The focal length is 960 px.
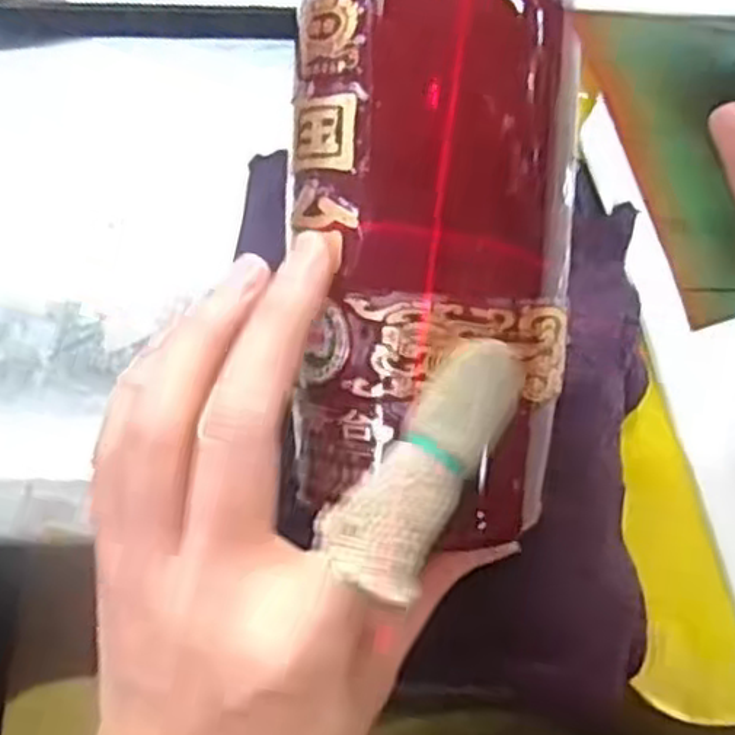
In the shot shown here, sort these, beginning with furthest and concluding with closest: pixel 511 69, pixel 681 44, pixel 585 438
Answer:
pixel 585 438 → pixel 511 69 → pixel 681 44

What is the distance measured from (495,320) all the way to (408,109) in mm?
59

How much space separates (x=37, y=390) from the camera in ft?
1.209

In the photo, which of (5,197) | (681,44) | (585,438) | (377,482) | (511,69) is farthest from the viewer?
(5,197)

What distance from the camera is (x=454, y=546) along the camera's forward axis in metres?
0.276

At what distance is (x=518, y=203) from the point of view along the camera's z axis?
0.267 meters

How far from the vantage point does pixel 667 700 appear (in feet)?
1.104

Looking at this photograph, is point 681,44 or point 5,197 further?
point 5,197

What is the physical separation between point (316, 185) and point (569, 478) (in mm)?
126

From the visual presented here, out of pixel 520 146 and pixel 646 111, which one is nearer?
pixel 646 111

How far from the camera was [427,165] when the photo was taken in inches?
9.68

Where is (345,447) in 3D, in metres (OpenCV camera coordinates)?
(-0.006, 0.021, 0.262)

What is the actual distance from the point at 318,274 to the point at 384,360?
0.093ft

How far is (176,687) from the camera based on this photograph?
0.245m

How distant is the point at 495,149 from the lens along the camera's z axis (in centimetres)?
26.1

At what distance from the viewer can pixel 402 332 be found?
0.250 m

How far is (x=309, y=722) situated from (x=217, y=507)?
60 mm

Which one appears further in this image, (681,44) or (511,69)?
(511,69)

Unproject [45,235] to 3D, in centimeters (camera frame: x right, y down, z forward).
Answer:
(-19.1, -8.0, 58.0)

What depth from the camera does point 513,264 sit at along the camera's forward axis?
26.8 centimetres

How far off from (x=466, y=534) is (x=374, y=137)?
0.115 m

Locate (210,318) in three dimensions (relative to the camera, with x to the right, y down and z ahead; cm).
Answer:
(-3.9, -1.3, 24.4)

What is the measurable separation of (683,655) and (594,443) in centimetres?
9.1
